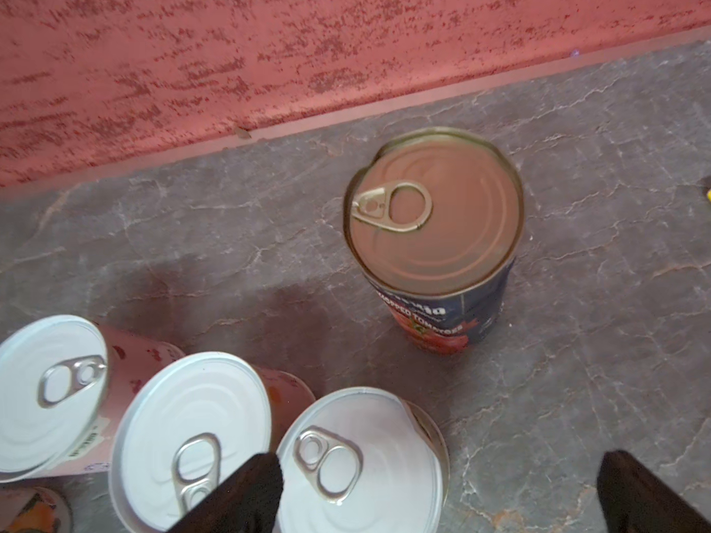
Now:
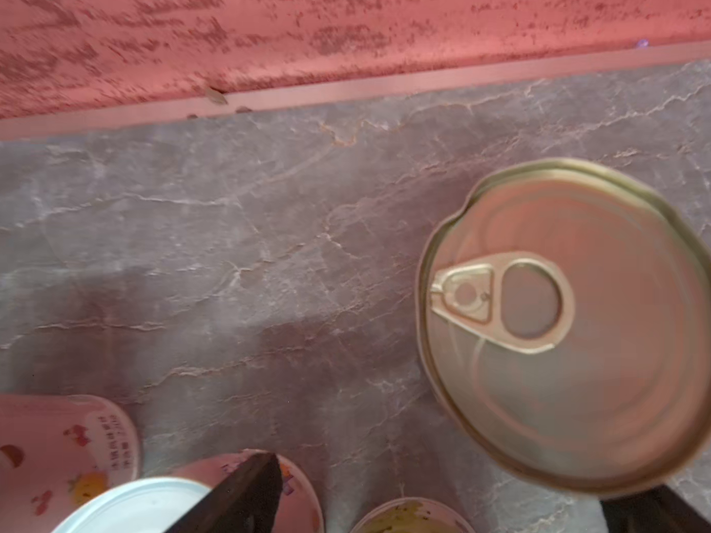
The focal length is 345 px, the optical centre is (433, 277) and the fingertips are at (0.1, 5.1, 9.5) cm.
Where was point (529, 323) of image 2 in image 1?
[406, 216]
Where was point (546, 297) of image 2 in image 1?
[417, 202]
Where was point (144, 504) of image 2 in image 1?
[198, 370]
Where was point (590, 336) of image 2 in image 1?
[440, 219]
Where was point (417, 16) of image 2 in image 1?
[385, 56]
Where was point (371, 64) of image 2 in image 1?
[356, 96]
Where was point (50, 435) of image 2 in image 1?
[139, 349]
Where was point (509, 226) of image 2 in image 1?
[400, 168]
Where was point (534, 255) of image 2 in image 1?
[410, 180]
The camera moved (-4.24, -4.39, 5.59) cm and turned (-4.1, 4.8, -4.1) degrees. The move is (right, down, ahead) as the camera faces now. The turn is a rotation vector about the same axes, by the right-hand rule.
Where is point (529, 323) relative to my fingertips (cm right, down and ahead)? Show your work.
Match in image 1: (406, 216)
Lens distortion: small
With the camera's turn undone = (406, 216) rotated by (4.1, -4.8, 4.1) degrees = (381, 187)
Parallax in x = 381 - 529 = -148 px
Pixels from centre = 381 - 433 = -52 px
Depth = (focal length * move right - pixels from centre * move ahead) / parallax = (345 * (-4.24) - (-52) * 5.59) / (-148) = (-1462.8 - (-290.68)) / (-148) = -1172.12 / (-148) = 7.9 cm
Right of the camera = (x - centre x) * depth / focal length = (529 - 433) * 7.9 / 345 = 2.2 cm
Down from the camera = (y - centre y) * depth / focal length = (323 - 277) * 7.9 / 345 = 1.1 cm
Offset = (right, down, depth) - fingertips = (2.2, 1.1, 7.9) - (0.1, 5.1, 9.5) = (2.1, -4.0, -1.6) cm
Between the fingers? no
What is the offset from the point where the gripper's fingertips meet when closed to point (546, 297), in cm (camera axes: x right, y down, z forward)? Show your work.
Match in image 1: (417, 202)
Lens distortion: small
With the camera's turn undone = (417, 202) rotated by (4.1, -4.8, 4.1) degrees = (394, 173)
Parallax in x = 394 - 546 = -152 px
Pixels from centre = 394 - 433 = -39 px
Depth = (focal length * move right - pixels from centre * move ahead) / parallax = (345 * (-4.24) - (-39) * 5.59) / (-152) = (-1462.8 - (-218.01)) / (-152) = -1244.79 / (-152) = 8.2 cm
Right of the camera = (x - centre x) * depth / focal length = (546 - 433) * 8.2 / 345 = 2.7 cm
Down from the camera = (y - centre y) * depth / focal length = (297 - 277) * 8.2 / 345 = 0.5 cm
Offset = (right, down, depth) - fingertips = (2.7, 0.5, 8.2) - (0.1, 5.1, 9.5) = (2.6, -4.6, -1.3) cm
Between the fingers? no
